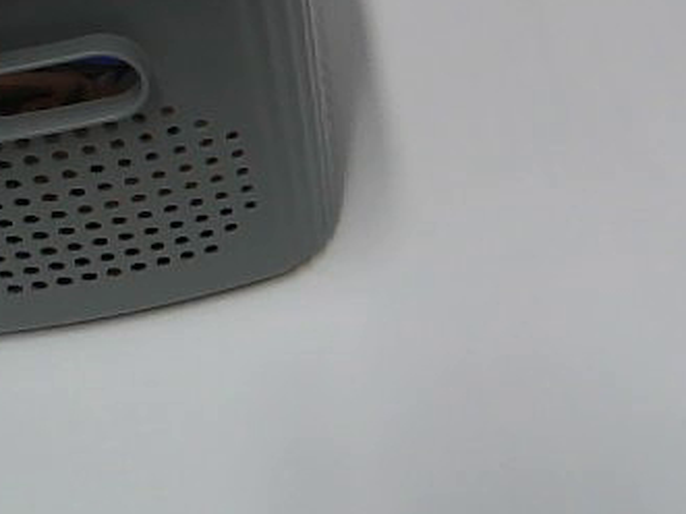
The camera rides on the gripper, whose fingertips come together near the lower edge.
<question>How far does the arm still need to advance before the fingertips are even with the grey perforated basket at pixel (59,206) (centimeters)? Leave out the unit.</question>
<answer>26.8</answer>
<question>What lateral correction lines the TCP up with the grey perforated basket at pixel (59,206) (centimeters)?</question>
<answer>11.1 to the left</answer>
